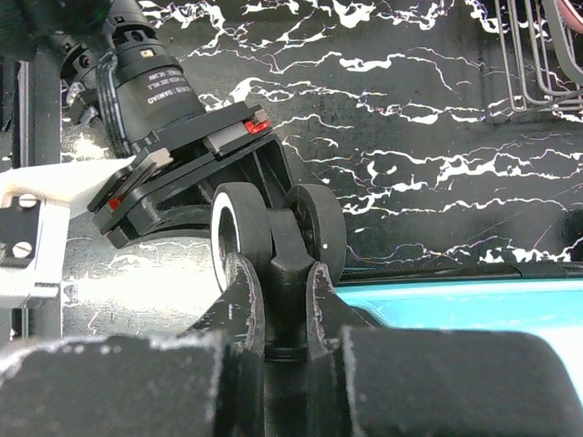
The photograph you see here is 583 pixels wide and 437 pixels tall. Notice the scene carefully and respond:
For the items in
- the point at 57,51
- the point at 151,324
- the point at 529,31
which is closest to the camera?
the point at 57,51

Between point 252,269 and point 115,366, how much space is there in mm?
89

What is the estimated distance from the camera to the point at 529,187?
0.373 m

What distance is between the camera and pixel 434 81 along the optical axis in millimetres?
372

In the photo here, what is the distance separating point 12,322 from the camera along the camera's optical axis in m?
0.344

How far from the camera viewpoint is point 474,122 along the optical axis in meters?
0.373

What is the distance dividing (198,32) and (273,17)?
0.252ft

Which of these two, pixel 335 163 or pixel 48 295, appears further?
pixel 335 163

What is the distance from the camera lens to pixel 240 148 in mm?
203

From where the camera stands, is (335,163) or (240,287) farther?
(335,163)

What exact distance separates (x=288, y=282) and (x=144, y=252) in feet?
0.896

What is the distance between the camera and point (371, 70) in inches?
14.55

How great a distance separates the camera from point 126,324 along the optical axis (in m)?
0.349

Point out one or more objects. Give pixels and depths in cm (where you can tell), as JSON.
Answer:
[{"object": "twin wheels", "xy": [240, 229]}, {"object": "black wheel stem", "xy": [291, 252], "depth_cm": 12.8}]

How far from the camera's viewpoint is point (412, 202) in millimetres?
367

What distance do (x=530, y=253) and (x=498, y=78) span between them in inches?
7.33

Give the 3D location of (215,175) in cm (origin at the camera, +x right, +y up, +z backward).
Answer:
(-4.1, 2.3, -19.6)

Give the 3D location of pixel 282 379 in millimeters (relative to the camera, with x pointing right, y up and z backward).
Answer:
(-2, -45, -101)
